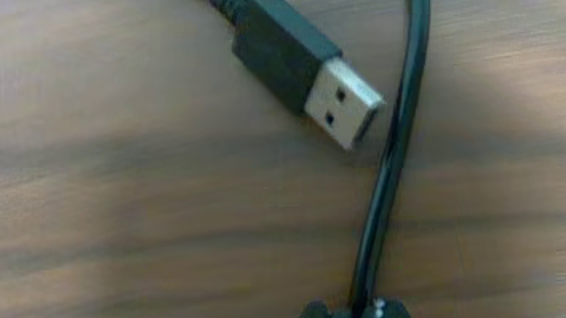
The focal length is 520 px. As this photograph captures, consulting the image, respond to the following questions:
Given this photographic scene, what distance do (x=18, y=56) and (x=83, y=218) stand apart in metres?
0.040

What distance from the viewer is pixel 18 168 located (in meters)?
0.119

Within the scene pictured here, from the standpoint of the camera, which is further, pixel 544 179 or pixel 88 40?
pixel 88 40

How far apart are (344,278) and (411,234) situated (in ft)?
0.052

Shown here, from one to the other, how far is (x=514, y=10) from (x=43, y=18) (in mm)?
103

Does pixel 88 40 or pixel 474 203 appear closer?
pixel 474 203

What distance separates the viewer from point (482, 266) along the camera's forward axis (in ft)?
0.318

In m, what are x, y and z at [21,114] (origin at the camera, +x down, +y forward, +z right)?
(-0.010, 0.120, -0.056)

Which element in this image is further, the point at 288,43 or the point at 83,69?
the point at 83,69

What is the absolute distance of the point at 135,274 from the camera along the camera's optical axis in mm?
109

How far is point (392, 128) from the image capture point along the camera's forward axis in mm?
103

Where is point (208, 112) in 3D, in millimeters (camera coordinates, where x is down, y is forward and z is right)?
(-10, 111, -15)

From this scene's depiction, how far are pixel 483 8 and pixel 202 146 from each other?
66mm

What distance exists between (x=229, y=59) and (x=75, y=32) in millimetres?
35

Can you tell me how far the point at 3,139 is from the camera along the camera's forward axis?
4.75 inches

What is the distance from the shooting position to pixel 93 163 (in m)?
0.115

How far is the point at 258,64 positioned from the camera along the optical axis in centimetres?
10.6

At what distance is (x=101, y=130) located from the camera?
0.115 metres

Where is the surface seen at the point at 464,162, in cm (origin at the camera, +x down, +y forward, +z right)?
(0.1, 10.1, 3.7)

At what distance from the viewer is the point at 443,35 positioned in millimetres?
106

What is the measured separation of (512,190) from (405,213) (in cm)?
2.2
